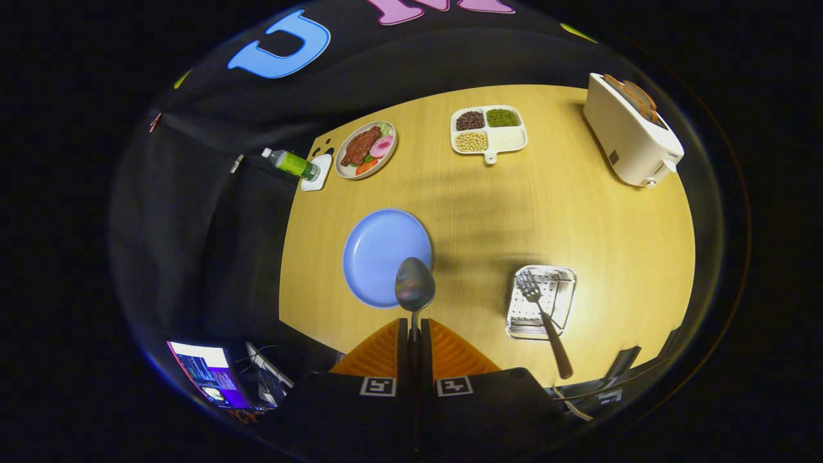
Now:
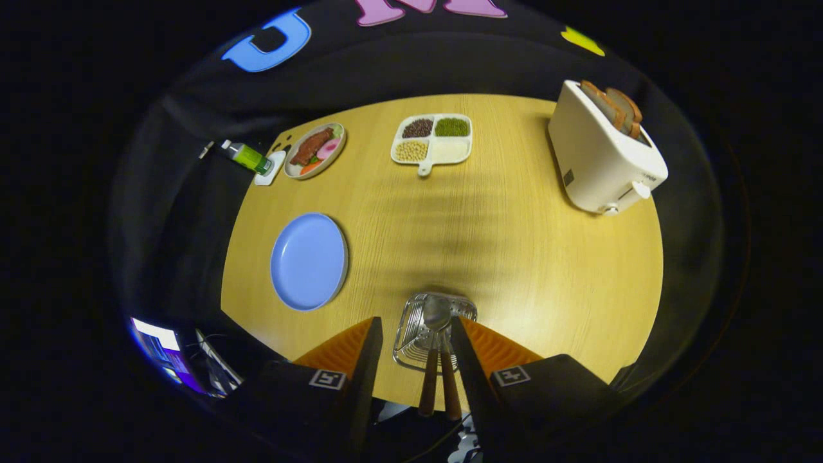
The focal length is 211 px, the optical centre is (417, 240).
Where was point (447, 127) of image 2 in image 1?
[498, 118]
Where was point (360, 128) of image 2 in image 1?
[409, 125]
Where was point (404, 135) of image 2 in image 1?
[458, 128]
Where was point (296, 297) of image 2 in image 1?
[375, 295]
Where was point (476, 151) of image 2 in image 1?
[530, 138]
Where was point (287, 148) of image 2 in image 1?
[330, 151]
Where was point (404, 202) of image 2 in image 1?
[476, 189]
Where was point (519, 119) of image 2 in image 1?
[556, 106]
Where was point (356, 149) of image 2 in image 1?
[412, 145]
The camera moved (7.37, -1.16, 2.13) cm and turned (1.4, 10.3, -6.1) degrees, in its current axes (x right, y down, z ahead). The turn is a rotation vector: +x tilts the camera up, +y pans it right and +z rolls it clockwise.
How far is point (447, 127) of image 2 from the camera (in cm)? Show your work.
In image 1: (498, 118)
Lens distortion: too large to triangulate
Depth by eye ~ 36.8 cm
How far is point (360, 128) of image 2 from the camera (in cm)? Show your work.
In image 1: (409, 125)
Lens distortion: too large to triangulate
Depth by eye ~ 47.0 cm
